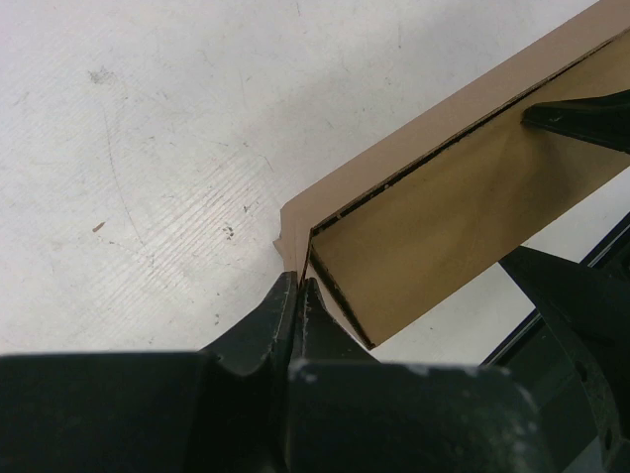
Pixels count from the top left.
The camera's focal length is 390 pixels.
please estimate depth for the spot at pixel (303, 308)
approximately 4.2 in

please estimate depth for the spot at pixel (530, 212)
approximately 7.6 in

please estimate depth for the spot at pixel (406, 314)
approximately 7.3 in

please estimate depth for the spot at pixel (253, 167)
approximately 13.9 in

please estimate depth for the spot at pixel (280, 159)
approximately 14.0 in

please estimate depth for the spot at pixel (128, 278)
approximately 13.3 in

